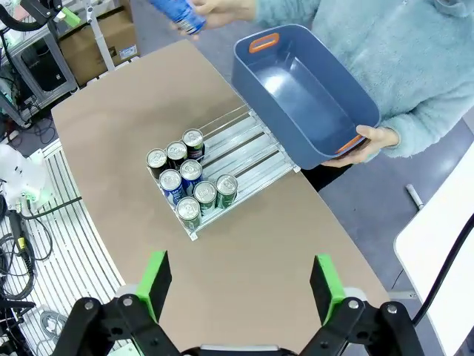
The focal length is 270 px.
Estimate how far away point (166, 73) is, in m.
0.874
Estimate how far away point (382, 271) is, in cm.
163.6
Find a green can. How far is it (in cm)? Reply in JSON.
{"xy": [226, 185], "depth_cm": 60.4}
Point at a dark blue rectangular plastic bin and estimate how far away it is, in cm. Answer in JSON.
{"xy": [289, 77], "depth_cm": 58.7}
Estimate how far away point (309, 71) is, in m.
0.582
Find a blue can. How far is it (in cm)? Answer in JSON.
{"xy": [170, 178], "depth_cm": 59.5}
